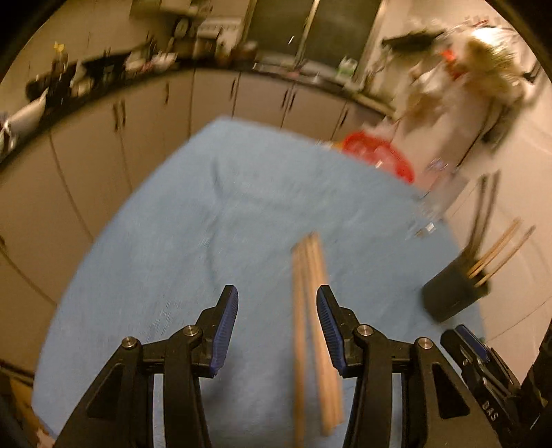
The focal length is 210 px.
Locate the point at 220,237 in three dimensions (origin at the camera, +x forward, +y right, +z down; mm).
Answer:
(252, -67, 1)

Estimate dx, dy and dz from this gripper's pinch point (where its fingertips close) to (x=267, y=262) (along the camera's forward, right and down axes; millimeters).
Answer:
(116, -9, -5)

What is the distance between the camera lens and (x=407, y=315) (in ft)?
0.80

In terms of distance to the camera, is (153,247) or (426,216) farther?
(426,216)

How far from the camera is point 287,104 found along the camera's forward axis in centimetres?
123.1

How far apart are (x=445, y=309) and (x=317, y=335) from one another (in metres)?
0.21

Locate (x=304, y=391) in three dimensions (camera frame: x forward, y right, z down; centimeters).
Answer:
(16.0, 2.7, 14.6)

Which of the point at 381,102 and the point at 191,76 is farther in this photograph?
the point at 381,102

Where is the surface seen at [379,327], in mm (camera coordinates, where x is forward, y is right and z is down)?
(222, 129, 113)

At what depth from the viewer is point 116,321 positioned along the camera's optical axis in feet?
0.50

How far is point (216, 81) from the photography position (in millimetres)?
1144

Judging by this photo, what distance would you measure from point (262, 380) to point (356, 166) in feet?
1.67

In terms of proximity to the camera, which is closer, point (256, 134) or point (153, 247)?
point (153, 247)

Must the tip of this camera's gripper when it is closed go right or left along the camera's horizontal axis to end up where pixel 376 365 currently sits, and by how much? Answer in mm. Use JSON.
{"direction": "right", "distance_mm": 34}

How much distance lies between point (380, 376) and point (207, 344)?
0.06m

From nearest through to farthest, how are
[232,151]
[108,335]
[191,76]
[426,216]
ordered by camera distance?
[108,335] < [232,151] < [426,216] < [191,76]

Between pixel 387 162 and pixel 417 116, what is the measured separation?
0.46 meters

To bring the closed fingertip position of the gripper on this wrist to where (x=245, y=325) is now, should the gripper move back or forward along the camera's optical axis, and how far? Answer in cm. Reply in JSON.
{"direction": "forward", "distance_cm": 6.2}

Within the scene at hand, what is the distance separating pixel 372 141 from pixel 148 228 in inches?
37.48

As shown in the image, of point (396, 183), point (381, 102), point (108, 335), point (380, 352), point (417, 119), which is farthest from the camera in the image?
point (381, 102)

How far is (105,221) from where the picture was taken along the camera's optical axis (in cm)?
84.6

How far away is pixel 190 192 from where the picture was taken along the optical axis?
0.29 metres

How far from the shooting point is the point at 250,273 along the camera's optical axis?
23.2 cm

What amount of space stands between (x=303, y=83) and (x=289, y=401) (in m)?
1.49

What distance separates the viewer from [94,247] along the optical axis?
0.19 meters

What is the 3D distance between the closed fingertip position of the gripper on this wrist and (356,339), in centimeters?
6.7

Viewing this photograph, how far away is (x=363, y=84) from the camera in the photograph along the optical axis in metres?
1.36
